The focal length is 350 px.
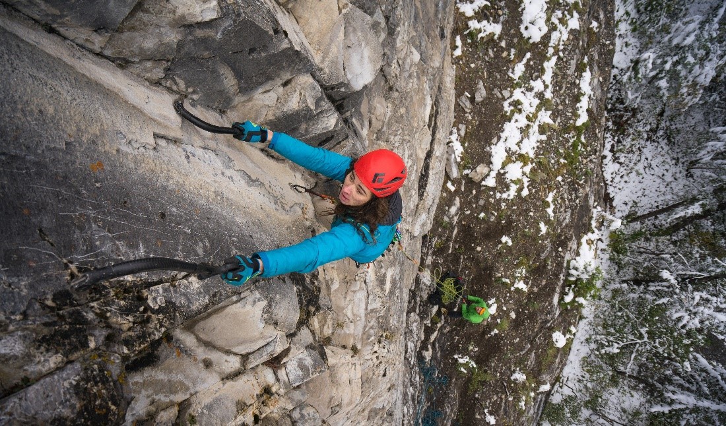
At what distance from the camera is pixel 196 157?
3.64m

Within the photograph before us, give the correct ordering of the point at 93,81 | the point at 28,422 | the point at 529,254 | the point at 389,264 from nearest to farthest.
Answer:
the point at 28,422
the point at 93,81
the point at 389,264
the point at 529,254

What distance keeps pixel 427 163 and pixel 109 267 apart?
5.26m

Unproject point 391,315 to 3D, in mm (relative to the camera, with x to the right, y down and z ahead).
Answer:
(534, 1911, 6434)

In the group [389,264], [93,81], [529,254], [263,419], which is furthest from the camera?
[529,254]

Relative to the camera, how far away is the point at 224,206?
3.67 m

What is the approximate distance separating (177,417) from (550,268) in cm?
755

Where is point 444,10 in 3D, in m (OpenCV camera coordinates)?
(1.58, -3.92, 6.70)

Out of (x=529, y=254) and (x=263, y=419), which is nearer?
(x=263, y=419)

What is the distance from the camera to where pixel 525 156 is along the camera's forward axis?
7.37 metres

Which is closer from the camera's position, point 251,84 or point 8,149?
point 8,149

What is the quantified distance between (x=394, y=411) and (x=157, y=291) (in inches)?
217

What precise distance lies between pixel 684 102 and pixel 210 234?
415 inches

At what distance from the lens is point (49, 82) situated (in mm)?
2758

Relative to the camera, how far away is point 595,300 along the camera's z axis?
8562 millimetres

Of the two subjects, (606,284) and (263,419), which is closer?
(263,419)

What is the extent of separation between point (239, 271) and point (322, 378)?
93.6 inches

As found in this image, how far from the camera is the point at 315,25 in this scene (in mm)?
4312

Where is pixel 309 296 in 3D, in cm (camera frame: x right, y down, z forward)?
(-68, 106, 438)

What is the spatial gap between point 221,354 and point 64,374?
1.27m

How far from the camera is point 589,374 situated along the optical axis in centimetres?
841

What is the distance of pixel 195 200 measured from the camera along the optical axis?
3420mm

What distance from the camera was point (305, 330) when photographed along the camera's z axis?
4.34m
